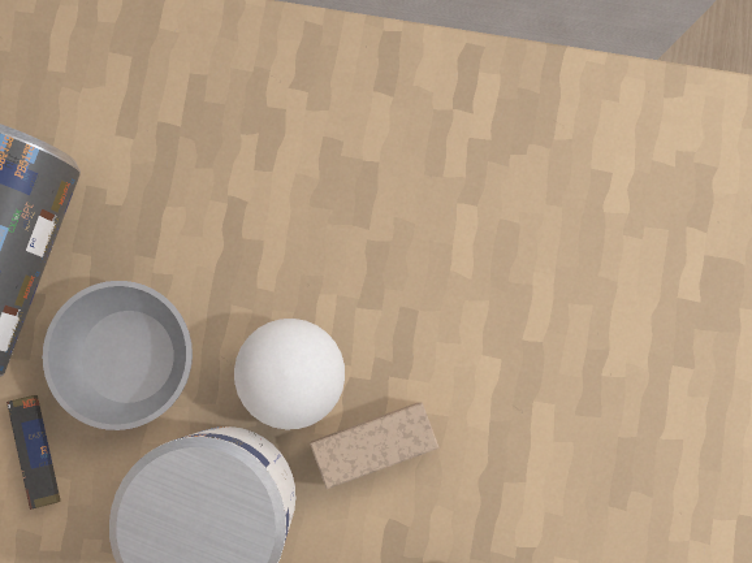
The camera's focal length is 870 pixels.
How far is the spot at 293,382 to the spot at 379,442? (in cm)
6.2
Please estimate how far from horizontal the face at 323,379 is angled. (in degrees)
40
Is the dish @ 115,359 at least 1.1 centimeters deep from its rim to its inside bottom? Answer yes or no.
Yes.
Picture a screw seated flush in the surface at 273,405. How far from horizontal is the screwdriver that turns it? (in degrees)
52
